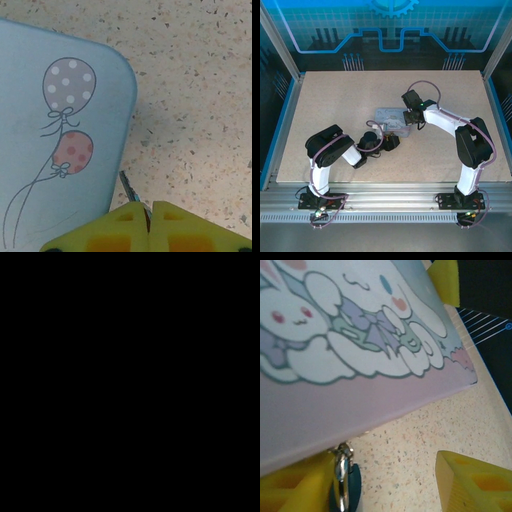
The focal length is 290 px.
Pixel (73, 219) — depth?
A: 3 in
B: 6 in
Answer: A
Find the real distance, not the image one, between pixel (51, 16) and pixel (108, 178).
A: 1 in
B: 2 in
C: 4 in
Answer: C
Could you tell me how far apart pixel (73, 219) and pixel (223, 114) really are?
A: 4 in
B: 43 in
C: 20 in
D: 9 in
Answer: A
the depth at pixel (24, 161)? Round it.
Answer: 3 in
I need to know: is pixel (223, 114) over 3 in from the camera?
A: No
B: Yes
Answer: B
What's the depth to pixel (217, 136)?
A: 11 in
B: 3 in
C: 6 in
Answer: C
